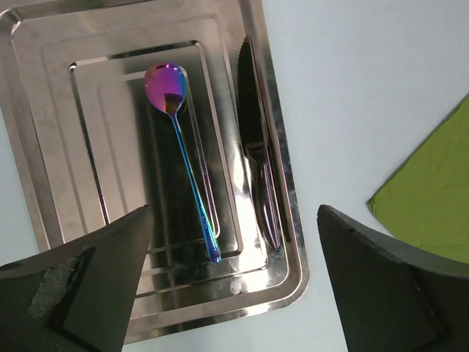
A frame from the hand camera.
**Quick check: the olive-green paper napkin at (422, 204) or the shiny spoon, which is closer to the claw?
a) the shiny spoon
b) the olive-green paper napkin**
a

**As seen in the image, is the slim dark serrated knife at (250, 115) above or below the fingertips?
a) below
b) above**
b

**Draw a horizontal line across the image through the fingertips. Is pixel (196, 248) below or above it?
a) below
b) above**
a

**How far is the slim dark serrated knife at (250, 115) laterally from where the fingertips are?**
Right: 1.6 centimetres.

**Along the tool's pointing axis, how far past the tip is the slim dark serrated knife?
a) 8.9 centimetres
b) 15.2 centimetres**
b

